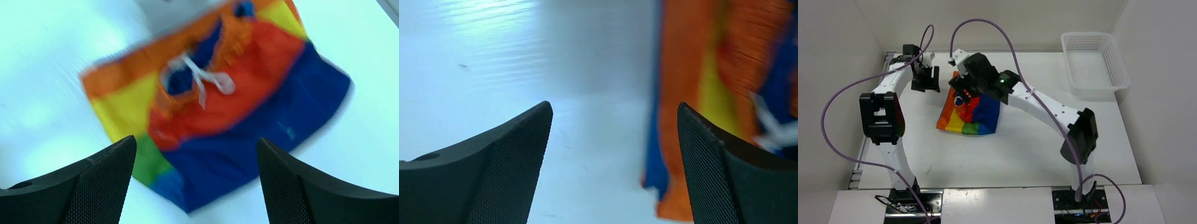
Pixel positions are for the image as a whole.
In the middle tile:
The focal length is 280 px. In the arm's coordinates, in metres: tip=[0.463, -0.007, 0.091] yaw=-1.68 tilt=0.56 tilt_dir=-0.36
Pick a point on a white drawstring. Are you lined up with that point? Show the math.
White drawstring: pixel (783, 130)
Spot straight below the gripper: (602, 65)
Gap right in the image ≈ 0.115 m
Gap up in the image ≈ -0.031 m
Image right, in the arm's axes = (cos(yaw), sin(yaw)) = (cos(-1.68), sin(-1.68)) = (-0.109, -0.994)
Image up, in the arm's axes = (-sin(yaw), cos(yaw)) = (0.994, -0.109)
Move = gap right × image right + gap up × image up = 0.115 × (-0.109, -0.994) + (-0.031) × (0.994, -0.109) = (-0.043, -0.111) m
Target = tip + move = (0.463, -0.007) + (-0.043, -0.111) = (0.420, -0.118) m
Length of the move = √((-0.043)² + (-0.111)²) = 0.119 m
Lined up (within 0.02 m)? 0.119 ≥ 0.02, so no
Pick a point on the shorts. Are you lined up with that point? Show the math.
Shorts: pixel (736, 44)
Spot straight below the gripper: (602, 65)
Gap right in the image ≈ 0.089 m
Gap up in the image ≈ 0.023 m
Image right, in the arm's axes = (cos(yaw), sin(yaw)) = (cos(-1.68), sin(-1.68)) = (-0.109, -0.994)
Image up, in the arm's axes = (-sin(yaw), cos(yaw)) = (0.994, -0.109)
Move = gap right × image right + gap up × image up = 0.089 × (-0.109, -0.994) + 0.023 × (0.994, -0.109) = (0.013, -0.091) m
Target = tip + move = (0.463, -0.007) + (0.013, -0.091) = (0.476, -0.098) m
Length of the move = √(0.013² + (-0.091)²) = 0.092 m
Lined up (within 0.02 m)? 0.092 ≥ 0.02, so no
